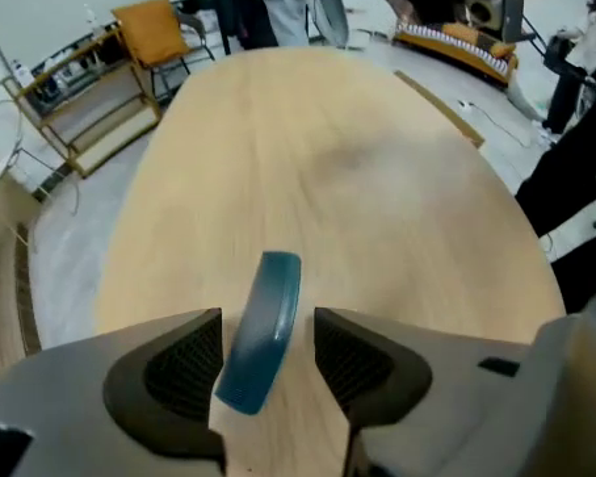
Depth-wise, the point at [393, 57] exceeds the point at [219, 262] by 1.588 meters.
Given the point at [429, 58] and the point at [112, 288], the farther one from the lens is the point at [429, 58].
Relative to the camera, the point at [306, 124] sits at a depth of 0.245 meters.
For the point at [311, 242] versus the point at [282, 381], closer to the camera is the point at [282, 381].
